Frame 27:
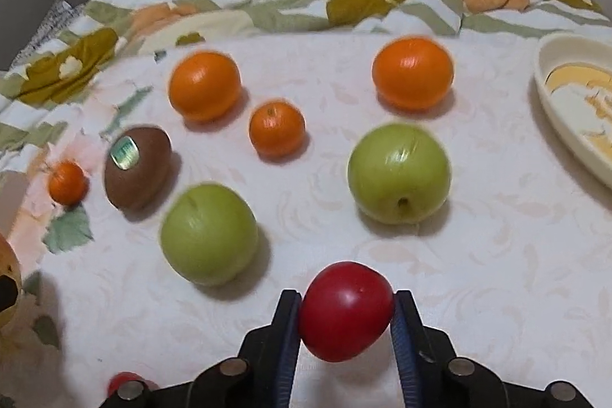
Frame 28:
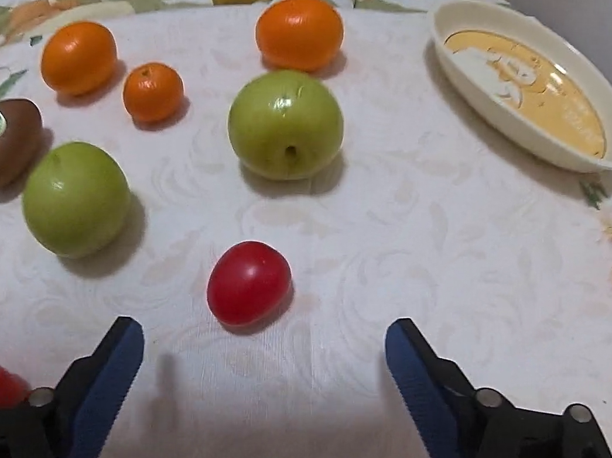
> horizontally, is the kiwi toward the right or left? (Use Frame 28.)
left
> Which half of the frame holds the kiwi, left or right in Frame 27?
left
